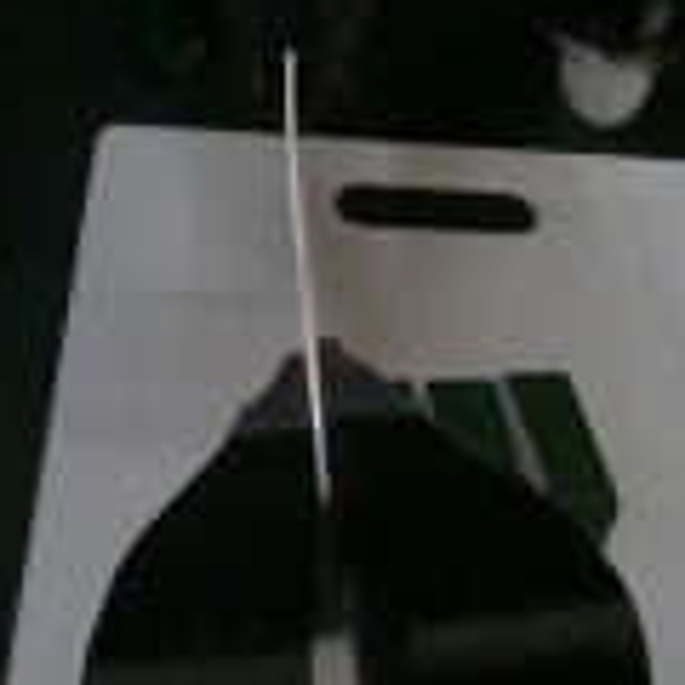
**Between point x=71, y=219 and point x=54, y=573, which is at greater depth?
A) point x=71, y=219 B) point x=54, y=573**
A) point x=71, y=219

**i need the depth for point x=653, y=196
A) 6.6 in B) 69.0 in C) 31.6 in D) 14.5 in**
D) 14.5 in

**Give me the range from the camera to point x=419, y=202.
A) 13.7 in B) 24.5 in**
A) 13.7 in

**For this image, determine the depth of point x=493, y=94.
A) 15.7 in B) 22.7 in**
A) 15.7 in

